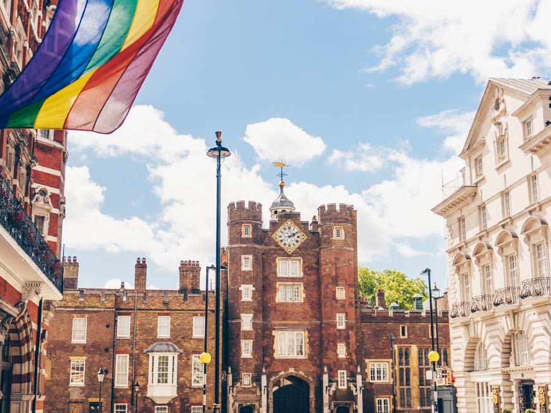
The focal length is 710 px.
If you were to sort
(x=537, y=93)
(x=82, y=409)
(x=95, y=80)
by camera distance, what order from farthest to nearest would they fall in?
(x=82, y=409) > (x=537, y=93) > (x=95, y=80)

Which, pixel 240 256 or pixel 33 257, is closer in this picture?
pixel 33 257

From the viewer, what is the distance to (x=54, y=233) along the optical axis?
2952cm

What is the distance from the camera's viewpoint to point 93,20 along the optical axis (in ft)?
41.0

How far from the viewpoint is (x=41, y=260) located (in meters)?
21.3

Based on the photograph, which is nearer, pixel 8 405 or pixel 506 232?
pixel 8 405

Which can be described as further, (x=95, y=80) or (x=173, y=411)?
(x=173, y=411)

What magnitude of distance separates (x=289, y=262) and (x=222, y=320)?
7492 mm

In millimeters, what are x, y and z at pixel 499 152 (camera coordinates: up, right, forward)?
(2691, 11198, 35572)

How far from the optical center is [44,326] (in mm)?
27801

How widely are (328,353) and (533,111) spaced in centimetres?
3030

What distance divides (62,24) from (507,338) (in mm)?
27358

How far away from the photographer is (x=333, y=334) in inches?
2239

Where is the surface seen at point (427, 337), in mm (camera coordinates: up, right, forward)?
(-10955, 12709, 59341)

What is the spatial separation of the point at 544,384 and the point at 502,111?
43.4 ft

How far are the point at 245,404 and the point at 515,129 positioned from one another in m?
31.5

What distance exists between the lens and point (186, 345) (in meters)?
55.0

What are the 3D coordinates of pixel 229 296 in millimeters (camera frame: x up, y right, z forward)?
(-7362, -3732, 57710)

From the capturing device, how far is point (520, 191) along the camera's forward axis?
3273cm

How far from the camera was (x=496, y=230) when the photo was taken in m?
34.8

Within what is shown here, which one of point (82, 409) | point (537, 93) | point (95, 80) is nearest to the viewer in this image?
point (95, 80)

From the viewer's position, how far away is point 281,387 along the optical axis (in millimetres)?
57103

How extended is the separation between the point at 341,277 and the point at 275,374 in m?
9.41
